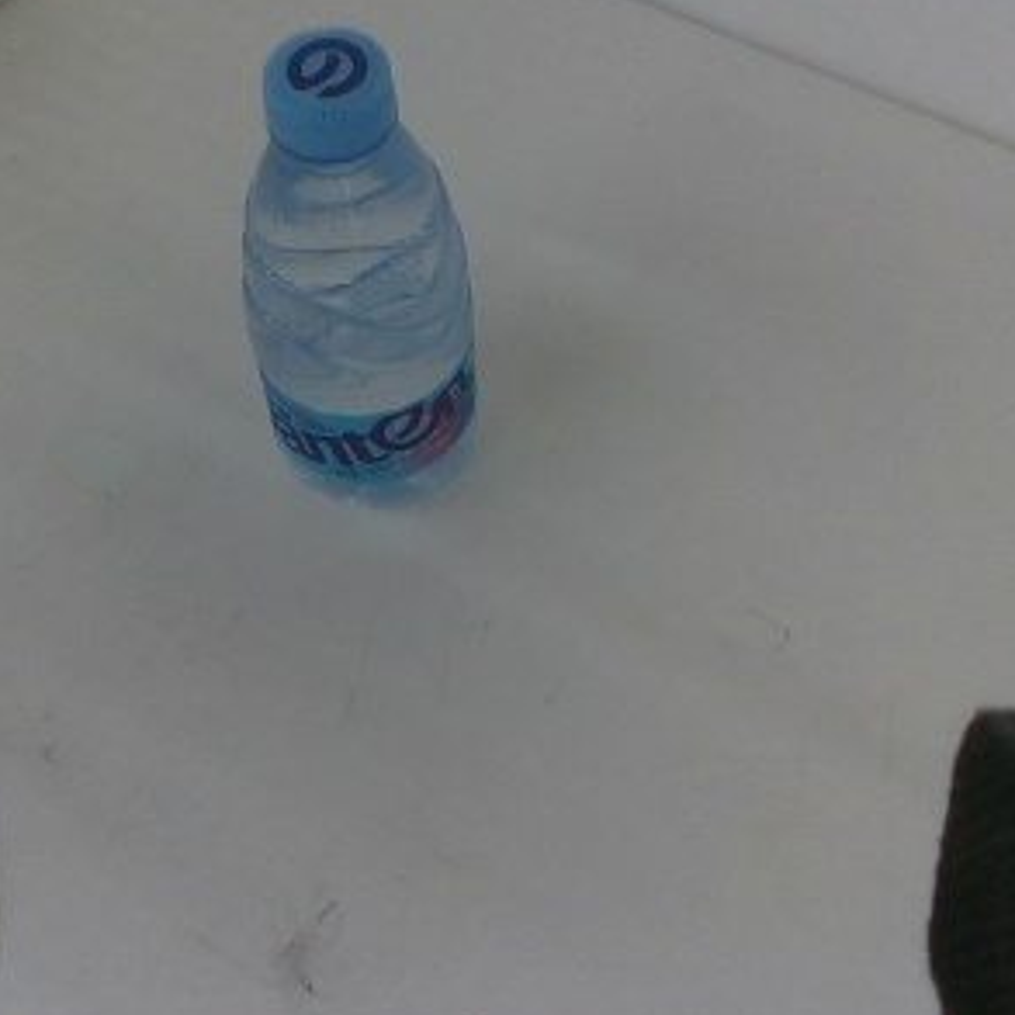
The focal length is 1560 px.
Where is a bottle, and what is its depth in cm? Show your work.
Position in the image: (358, 258)
Endpoints: (242, 273), (467, 257)
Apparent size = √((467 - 242)² + (273 - 257)²) = 226 px
Physical size ≈ 6.2 cm
Distance from the camera = focal length · physical size / apparent size = 1560 · 6.2 / 226 = 42.8 cm
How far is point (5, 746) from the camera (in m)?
0.45
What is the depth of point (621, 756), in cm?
44.1
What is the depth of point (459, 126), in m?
0.58
